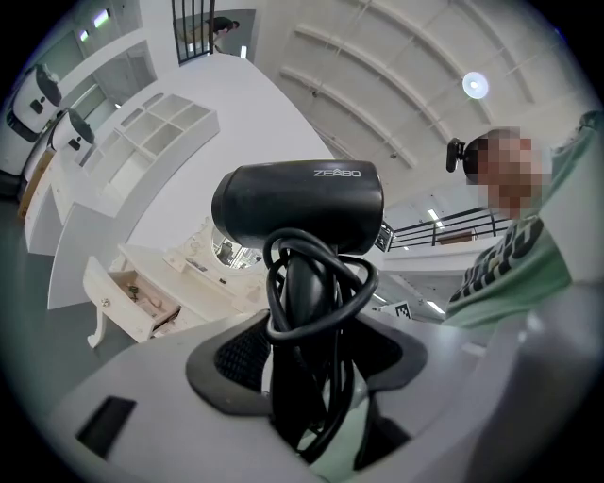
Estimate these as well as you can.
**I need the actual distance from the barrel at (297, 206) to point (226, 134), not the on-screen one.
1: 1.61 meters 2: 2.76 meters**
1: 1.61 meters

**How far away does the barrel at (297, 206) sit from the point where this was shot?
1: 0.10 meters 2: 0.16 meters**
1: 0.10 meters

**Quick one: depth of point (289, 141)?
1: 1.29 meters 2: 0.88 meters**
1: 1.29 meters

